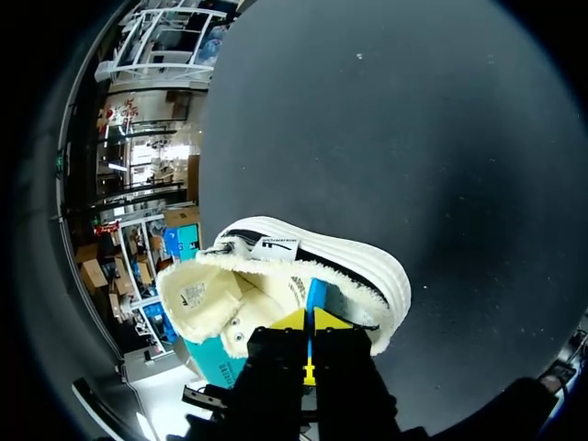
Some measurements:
Check if point <439, 297> is closer to camera than point <243, 301>. True or false?

True

Depth estimate for point <253, 265>, please. Tell me briefly.

Point <253, 265> has a depth from the camera of 120 mm.

Tell me the distance from the camera to point <346, 74>. Tell me briefly.

Point <346, 74> is at a depth of 120 mm.

depth from camera for point <221, 99>
Tell me briefly.

From the lens, point <221, 99> is about 295 mm away.

Work out how far point <266, 281> is from the camera's viewpoint. Tell me briefly.

Point <266, 281> appears at a camera distance of 203 mm.

How far from the camera would you say point <455, 243> is? Tell me briefly.

Along the camera's viewing axis, point <455, 243> is 97 mm out.

